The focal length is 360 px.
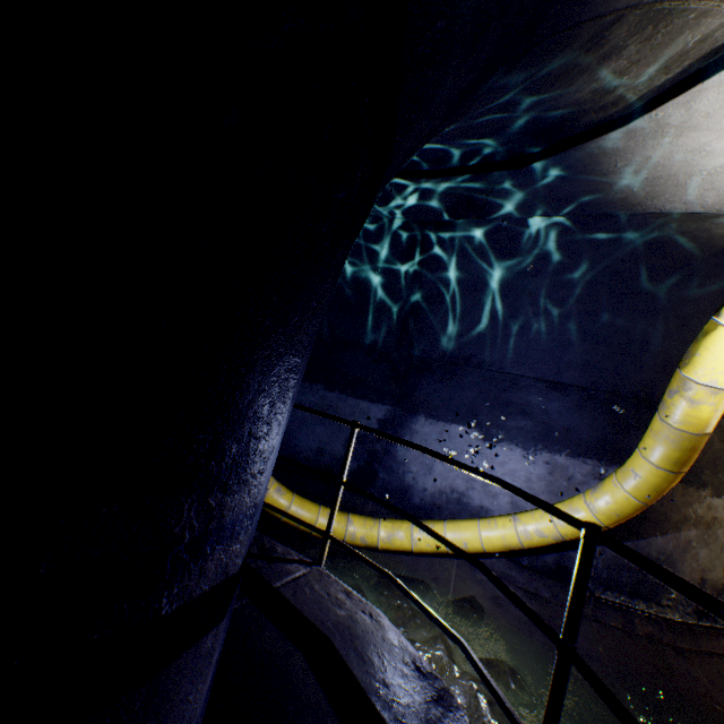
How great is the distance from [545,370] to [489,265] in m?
1.66

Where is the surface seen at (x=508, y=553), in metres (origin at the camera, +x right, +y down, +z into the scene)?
(2.03, 2.66, 5.02)

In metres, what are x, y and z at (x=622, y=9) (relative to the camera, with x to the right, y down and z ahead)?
(1.16, -1.57, 1.62)

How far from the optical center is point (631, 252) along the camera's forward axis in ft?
12.7

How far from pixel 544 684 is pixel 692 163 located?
4.77 meters

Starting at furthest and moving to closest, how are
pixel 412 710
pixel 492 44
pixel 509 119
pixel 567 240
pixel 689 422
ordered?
pixel 567 240 → pixel 689 422 → pixel 509 119 → pixel 412 710 → pixel 492 44

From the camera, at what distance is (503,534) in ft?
15.1

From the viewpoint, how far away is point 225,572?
39.1 inches

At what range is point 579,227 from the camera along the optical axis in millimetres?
3914

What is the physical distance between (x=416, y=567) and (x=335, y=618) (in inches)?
118

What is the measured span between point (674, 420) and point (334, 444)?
4.65 meters

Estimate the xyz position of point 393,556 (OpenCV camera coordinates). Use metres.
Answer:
(0.45, 2.80, 5.23)

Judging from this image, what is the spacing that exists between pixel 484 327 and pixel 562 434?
71.4 inches

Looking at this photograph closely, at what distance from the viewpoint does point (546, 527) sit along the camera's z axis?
4340mm

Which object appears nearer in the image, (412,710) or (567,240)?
(412,710)

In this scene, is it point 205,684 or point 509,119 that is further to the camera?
point 509,119

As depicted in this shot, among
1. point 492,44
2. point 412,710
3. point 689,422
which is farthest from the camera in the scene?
point 689,422

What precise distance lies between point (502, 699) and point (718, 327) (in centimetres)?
316

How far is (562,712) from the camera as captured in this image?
3361 millimetres

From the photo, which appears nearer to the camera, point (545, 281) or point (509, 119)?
point (509, 119)

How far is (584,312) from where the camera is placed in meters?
4.55

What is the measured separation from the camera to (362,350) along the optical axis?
20.9ft

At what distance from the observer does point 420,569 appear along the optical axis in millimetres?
5023
